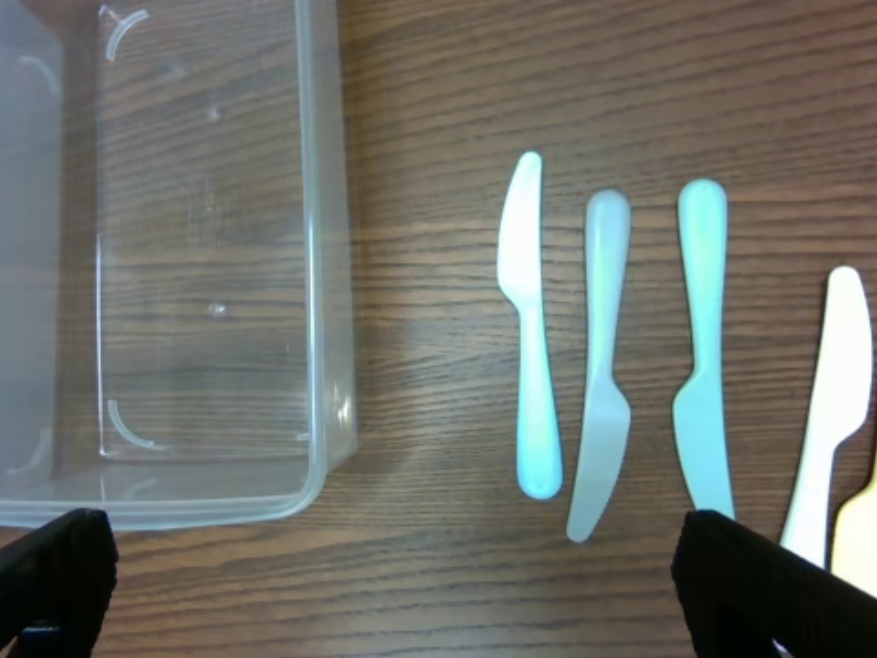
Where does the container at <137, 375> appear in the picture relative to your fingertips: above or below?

above

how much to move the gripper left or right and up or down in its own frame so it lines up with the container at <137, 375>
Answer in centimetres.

15.0 centimetres to the left / 10.3 centimetres down

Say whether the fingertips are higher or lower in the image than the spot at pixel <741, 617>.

higher

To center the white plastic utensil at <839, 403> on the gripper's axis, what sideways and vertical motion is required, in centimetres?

20.8 centimetres to the right / 7.3 centimetres down

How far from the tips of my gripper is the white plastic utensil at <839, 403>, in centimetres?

27.3 centimetres

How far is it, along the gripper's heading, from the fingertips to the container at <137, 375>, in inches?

9.3 inches

